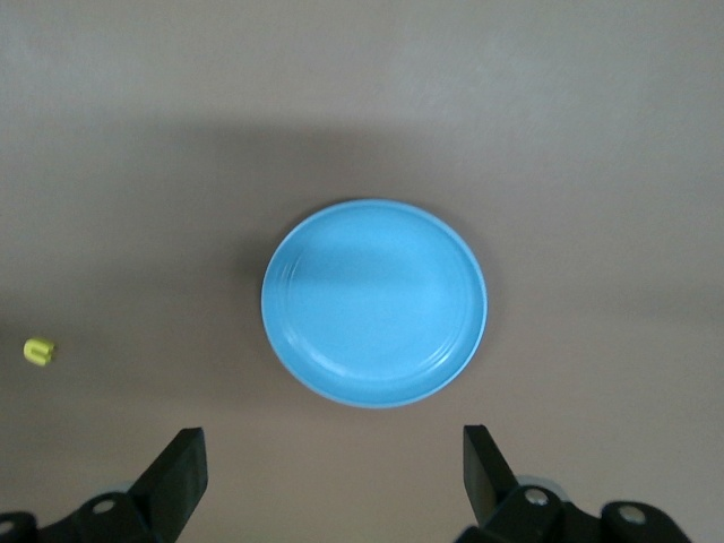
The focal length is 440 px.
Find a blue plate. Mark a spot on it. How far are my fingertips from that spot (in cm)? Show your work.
Where the fingertips would meet: pixel (335, 432), depth ~ 16.4 cm
Blue plate: pixel (376, 300), depth ~ 39.9 cm
Ahead = object depth - fingertip depth = 39.9 - 16.4 = 23.5 cm
Right of the fingertips ~ 2.1 cm
Down from the fingertips ~ -3.5 cm
Total distance = sqrt(ahead**2 + right**2 + down**2) = sqrt(23.5**2 + 2.1**2 + (-3.5)**2) = 23.9 cm
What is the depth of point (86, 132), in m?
0.372
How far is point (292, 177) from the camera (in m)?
0.373
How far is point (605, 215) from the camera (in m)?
0.365
